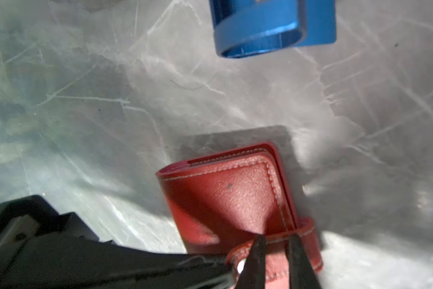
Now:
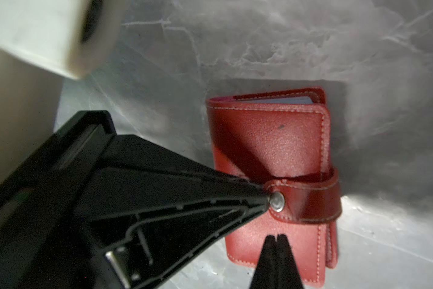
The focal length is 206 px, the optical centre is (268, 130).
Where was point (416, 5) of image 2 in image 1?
[376, 119]
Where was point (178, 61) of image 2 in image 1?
[142, 141]
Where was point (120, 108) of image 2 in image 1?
[88, 177]
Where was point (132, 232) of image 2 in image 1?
out of view
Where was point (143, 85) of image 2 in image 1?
[109, 158]
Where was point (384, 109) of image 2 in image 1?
[352, 212]
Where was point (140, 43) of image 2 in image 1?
[101, 117]
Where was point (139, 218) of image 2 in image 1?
out of view
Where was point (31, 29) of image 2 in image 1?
out of view
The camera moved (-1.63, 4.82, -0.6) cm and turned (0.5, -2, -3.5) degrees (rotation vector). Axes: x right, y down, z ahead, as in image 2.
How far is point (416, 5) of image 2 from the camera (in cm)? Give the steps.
In image 1: (376, 119)
Lens distortion: small, but non-square pixels can throw off triangulation
Depth ≈ 8.6 cm
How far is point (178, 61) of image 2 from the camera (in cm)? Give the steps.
In image 1: (142, 141)
Lens distortion: small, but non-square pixels can throw off triangulation
Depth ≈ 14.6 cm
